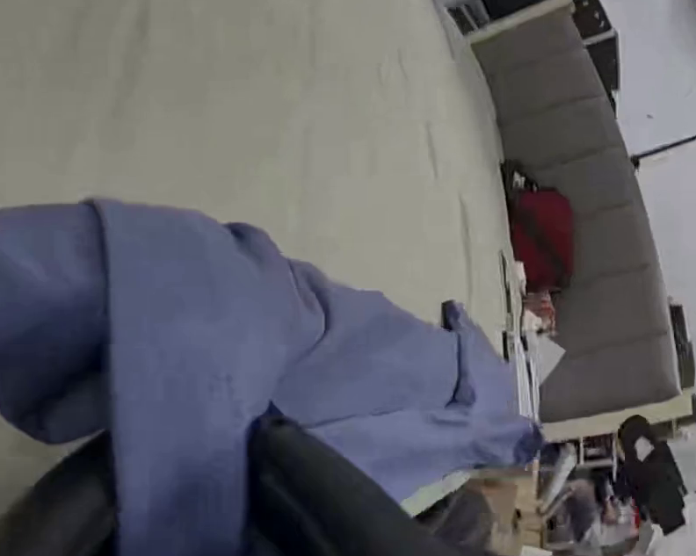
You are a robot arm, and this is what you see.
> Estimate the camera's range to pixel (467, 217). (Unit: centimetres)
It's roughly 77.6 centimetres from the lens.
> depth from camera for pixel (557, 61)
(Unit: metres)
Around 1.321 metres.
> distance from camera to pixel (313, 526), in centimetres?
Depth: 7.8 centimetres.
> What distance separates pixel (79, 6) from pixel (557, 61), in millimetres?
roughly 1459 millimetres
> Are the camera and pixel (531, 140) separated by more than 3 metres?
no
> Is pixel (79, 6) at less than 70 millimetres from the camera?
no
